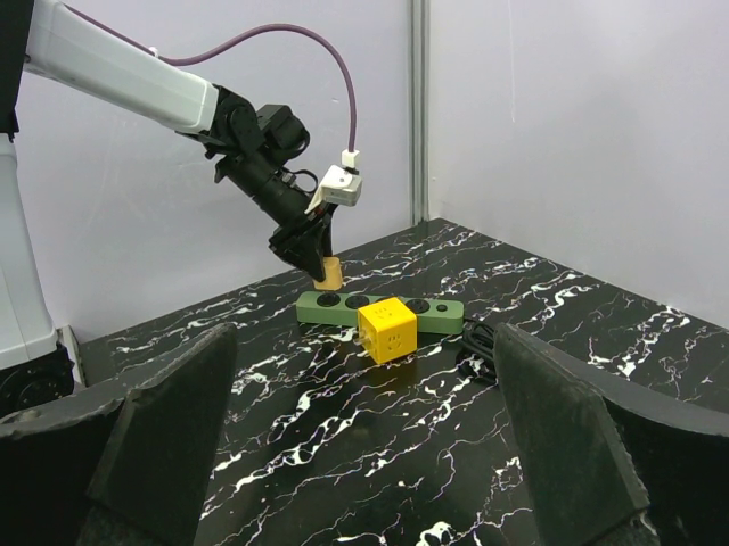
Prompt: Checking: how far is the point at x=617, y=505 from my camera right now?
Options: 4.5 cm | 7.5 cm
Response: 7.5 cm

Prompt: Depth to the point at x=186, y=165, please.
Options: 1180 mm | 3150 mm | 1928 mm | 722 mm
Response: 722 mm

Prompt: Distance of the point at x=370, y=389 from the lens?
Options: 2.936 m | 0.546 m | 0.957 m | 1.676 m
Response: 0.546 m

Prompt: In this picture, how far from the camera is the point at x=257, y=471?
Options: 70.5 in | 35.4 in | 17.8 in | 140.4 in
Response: 17.8 in

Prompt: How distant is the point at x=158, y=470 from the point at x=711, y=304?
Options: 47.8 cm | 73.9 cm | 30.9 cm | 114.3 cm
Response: 73.9 cm

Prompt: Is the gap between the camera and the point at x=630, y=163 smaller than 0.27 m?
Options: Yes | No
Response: No

